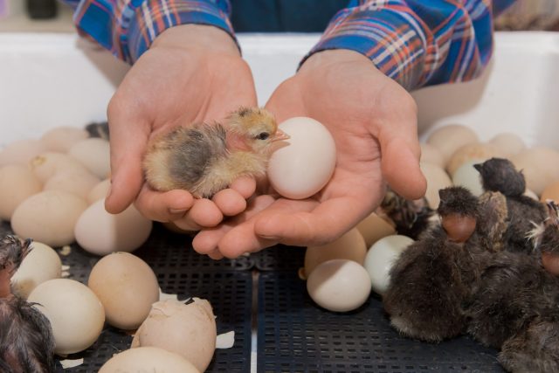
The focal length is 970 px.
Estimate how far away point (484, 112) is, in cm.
86.9
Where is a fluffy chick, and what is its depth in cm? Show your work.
Pixel: (211, 153)
Opposite edges: (145, 174), (279, 130)
Apparent size = sqrt((279 - 145)^2 + (174 - 130)^2) = 141 px
Physical size: about 9.0 cm
Depth = focal length * physical size / apparent size = 970 * 9.0 / 141 = 61.9 cm
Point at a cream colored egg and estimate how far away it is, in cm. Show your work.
Pixel: (302, 159)
Opposite edges: (290, 197), (314, 120)
Apparent size = sqrt((314 - 290)^2 + (197 - 120)^2) = 81 px
Physical size: about 5.2 cm
Depth = focal length * physical size / apparent size = 970 * 5.2 / 81 = 62.3 cm
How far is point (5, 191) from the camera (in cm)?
73.7
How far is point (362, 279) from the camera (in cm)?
64.6
